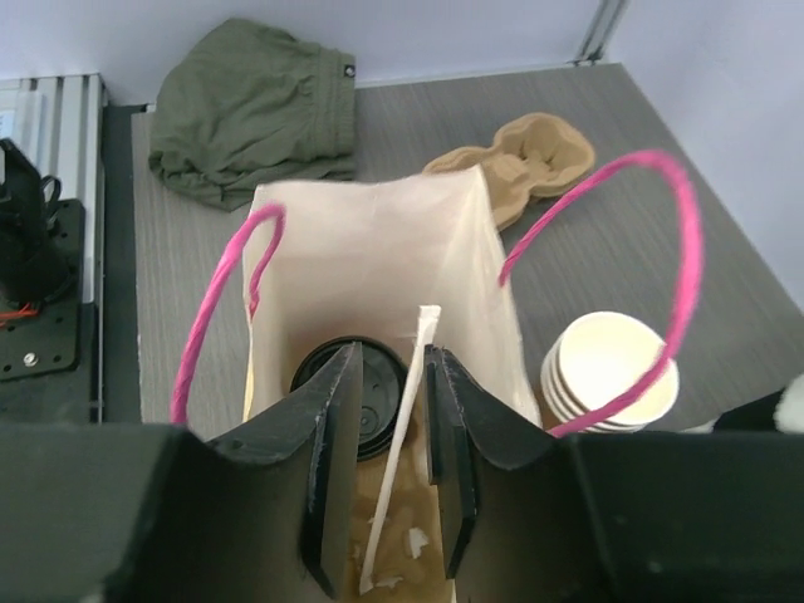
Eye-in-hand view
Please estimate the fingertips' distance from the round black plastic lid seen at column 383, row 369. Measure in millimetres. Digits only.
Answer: 201
